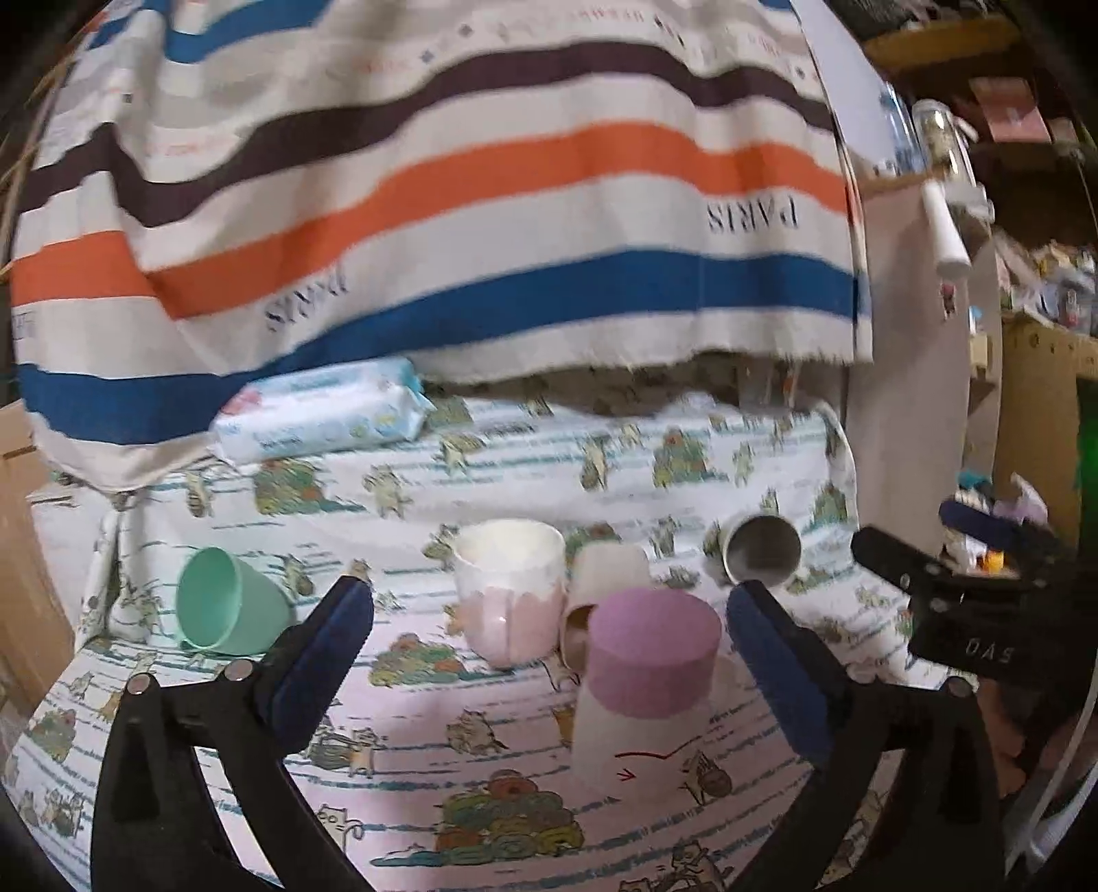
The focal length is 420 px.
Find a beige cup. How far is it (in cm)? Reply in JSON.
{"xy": [603, 582], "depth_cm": 29.2}
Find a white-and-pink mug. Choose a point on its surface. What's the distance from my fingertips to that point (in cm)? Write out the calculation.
Where the fingertips would meet: at (545, 568), depth ≈ 13.1 cm
White-and-pink mug: at (510, 590), depth ≈ 26.8 cm
Forward = object depth - fingertip depth = 26.8 - 13.1 = 13.7 cm
Right of the fingertips ≈ -2.3 cm
Down from the fingertips ≈ 5.2 cm
Straight-line distance = √(forward² + right² + down²) = √(13.7² + (-2.3)² + 5.2²) = 14.8 cm
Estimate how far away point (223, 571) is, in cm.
28.1
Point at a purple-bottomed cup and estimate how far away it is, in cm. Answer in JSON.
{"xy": [648, 659], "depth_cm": 15.8}
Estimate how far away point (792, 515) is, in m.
0.50
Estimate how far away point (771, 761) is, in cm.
17.9
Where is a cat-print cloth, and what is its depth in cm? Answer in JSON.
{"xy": [481, 466], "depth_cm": 37.3}
